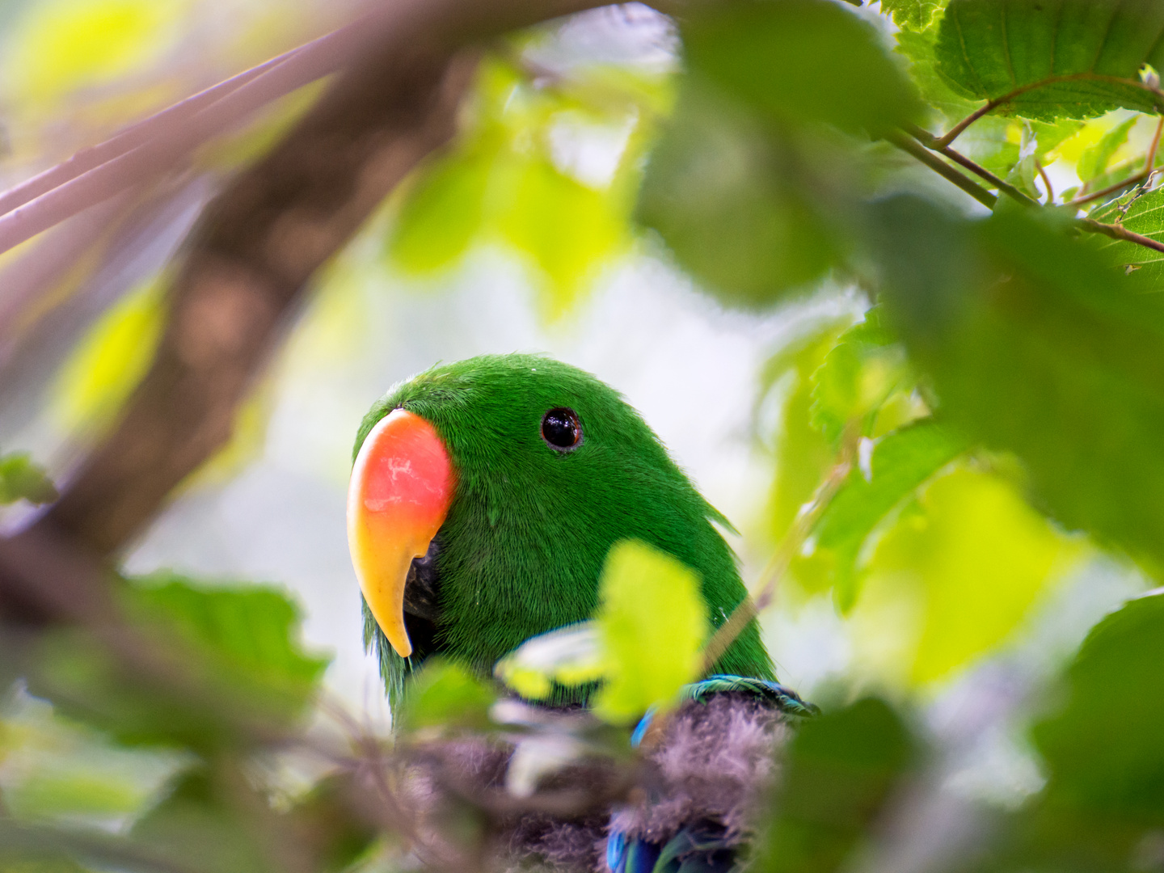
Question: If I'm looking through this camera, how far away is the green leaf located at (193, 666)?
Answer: approximately 22.5 cm

